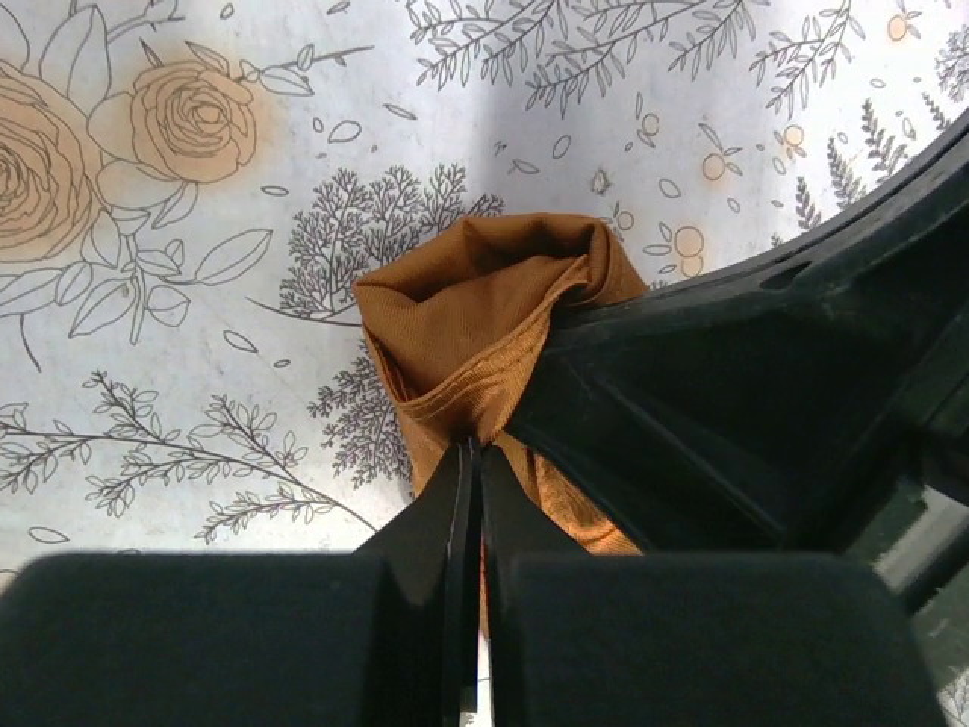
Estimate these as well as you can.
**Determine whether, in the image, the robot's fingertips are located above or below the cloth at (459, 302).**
In the image, the robot's fingertips are below the cloth at (459, 302).

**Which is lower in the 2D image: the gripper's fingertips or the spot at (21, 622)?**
The spot at (21, 622) is lower in the 2D image.

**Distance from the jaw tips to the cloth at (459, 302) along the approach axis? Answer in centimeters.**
Around 2.7 cm to go.

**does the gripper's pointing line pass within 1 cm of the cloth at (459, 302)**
No

